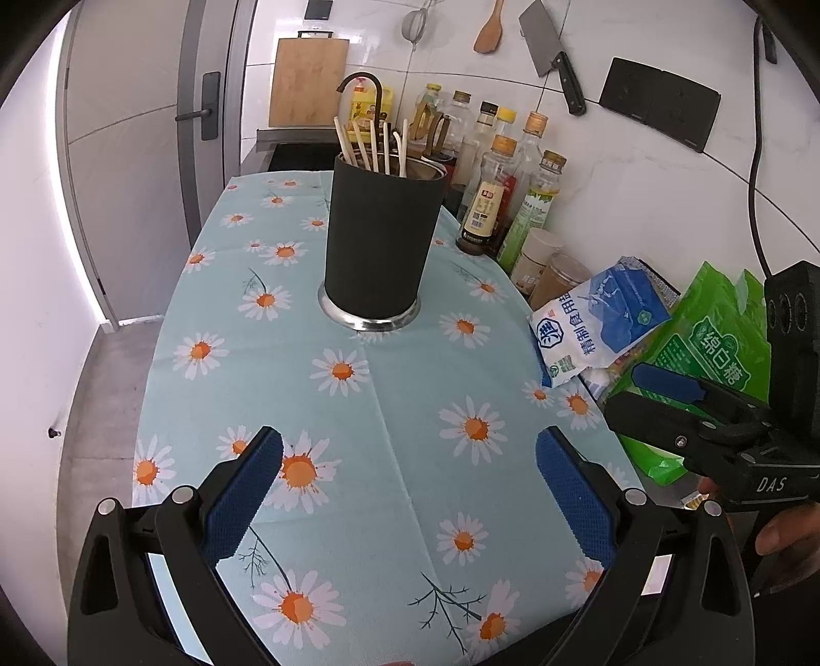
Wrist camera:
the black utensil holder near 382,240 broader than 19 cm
No.

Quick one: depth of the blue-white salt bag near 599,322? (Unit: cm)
Somewhere near 32.1 cm.

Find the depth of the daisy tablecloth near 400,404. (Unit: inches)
Roughly 11.0 in.

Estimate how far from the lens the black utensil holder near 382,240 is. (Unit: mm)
That's 268 mm.

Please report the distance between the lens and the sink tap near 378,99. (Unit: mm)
Somewhere near 821 mm.

